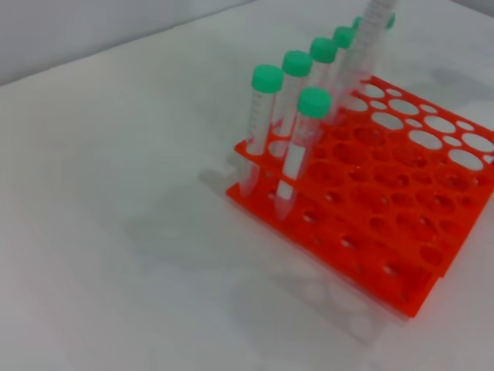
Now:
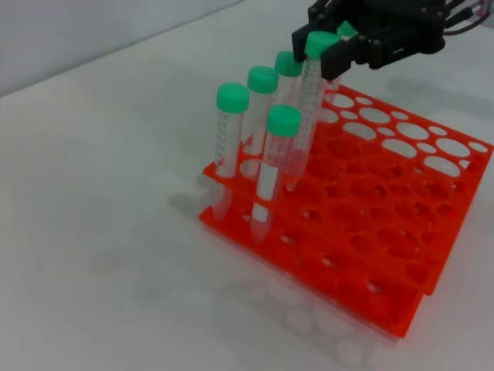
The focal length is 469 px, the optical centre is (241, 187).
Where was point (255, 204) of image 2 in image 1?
[281, 182]
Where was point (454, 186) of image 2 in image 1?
[476, 181]
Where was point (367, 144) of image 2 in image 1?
[394, 134]
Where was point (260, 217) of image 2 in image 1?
[284, 195]
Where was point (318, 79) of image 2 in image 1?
[350, 66]
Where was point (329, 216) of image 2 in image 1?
[351, 198]
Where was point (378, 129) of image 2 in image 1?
[406, 120]
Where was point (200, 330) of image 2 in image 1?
[221, 294]
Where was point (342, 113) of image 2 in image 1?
[371, 102]
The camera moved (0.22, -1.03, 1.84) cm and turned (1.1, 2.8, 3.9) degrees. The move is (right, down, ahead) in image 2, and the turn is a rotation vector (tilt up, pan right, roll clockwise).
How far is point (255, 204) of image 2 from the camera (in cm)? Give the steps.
Match in image 1: (281, 182)
Lens distortion: small
With the camera's turn undone = (281, 182) rotated by (-1.1, -2.8, -3.9) degrees = (258, 189)
Disparity in y = 189 − 204 = -15 px
Pixels from centre = 189 − 187 = 2 px
Depth = (focal length × move down − pixels from centre × move ahead) / disparity = (469 × (-1.03) − 2 × 1.84) / (-15) = (-483.07 − 3.68) / (-15) = -486.75 / (-15) = 32.5 cm
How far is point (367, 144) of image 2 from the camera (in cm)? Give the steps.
Match in image 1: (394, 134)
Lens distortion: small
With the camera's turn undone = (394, 134) rotated by (-1.1, -2.8, -3.9) degrees = (365, 134)
Disparity in y = 134 − 144 = -10 px
Pixels from centre = 134 − 187 = -53 px
Depth = (focal length × move down − pixels from centre × move ahead) / disparity = (469 × (-1.03) − (-53) × 1.84) / (-10) = (-483.07 − (-97.52)) / (-10) = -385.55 / (-10) = 38.6 cm
